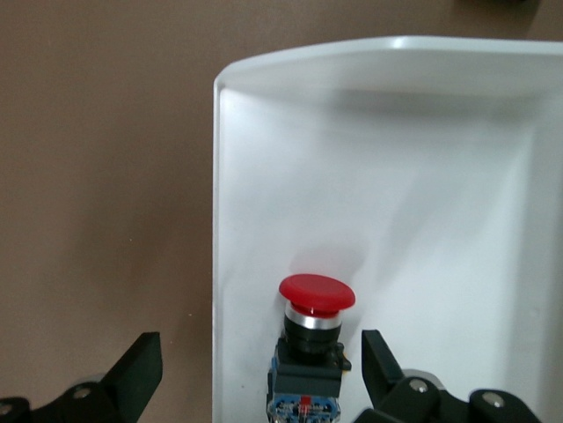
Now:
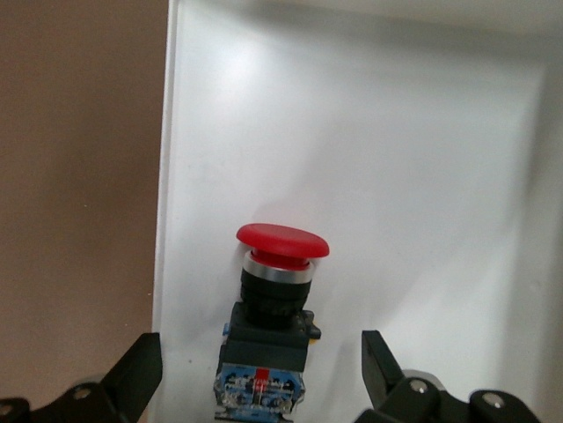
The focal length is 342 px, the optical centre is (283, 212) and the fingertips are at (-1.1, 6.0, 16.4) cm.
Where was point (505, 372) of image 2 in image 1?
[510, 383]
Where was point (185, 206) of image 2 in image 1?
[234, 263]
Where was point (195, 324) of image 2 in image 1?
[247, 358]
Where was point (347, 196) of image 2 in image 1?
[366, 245]
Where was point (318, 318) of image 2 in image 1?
[346, 346]
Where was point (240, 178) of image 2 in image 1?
[276, 236]
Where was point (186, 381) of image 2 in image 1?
[240, 403]
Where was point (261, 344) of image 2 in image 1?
[303, 377]
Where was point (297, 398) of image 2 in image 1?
[334, 418]
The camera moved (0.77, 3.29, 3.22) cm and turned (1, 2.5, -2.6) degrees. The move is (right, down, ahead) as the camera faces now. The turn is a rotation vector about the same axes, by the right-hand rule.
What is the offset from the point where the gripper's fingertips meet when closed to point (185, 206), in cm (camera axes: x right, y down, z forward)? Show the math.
Same point in image 1: (234, 263)
Lens distortion: small
Without the rotation = (234, 263) rotated by (-1, -2.5, 2.6) degrees = (216, 267)
Shift in y = 267 - 206 = 61 px
Pixels from centre = 267 - 212 = 55 px
Depth = (focal length × move down - pixels from centre × move ahead) / shift = (342 × 3.29 - 55 × 3.22) / 61 = (1125.18 - 177.1) / 61 = 948.08 / 61 = 15.5 cm
Right of the camera = (x - centre x) × depth / focal length = (185 - 283) × 15.5 / 342 = -4.4 cm
Down from the camera = (y - centre y) × depth / focal length = (206 - 212) × 15.5 / 342 = -0.3 cm
Offset = (right, down, depth) - fingertips = (-4.4, -0.3, 15.5) - (-1.1, 6.0, 16.4) = (-3.3, -6.3, -0.9) cm
Between the fingers? no
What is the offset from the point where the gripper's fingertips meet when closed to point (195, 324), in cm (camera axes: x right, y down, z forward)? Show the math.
Same point in image 1: (247, 358)
Lens distortion: small
Without the rotation = (247, 358) rotated by (-1, -2.5, 2.6) degrees = (225, 364)
Shift in y = 364 - 324 = 40 px
Pixels from centre = 364 - 212 = 152 px
Depth = (focal length × move down - pixels from centre × move ahead) / shift = (342 × 3.29 - 152 × 3.22) / 40 = (1125.18 - 489.44) / 40 = 635.74 / 40 = 15.9 cm
Right of the camera = (x - centre x) × depth / focal length = (195 - 283) × 15.9 / 342 = -4.1 cm
Down from the camera = (y - centre y) × depth / focal length = (324 - 212) × 15.9 / 342 = 5.2 cm
Offset = (right, down, depth) - fingertips = (-4.1, 5.2, 15.9) - (-1.1, 6.0, 16.4) = (-3.0, -0.8, -0.5) cm
Between the fingers? maybe
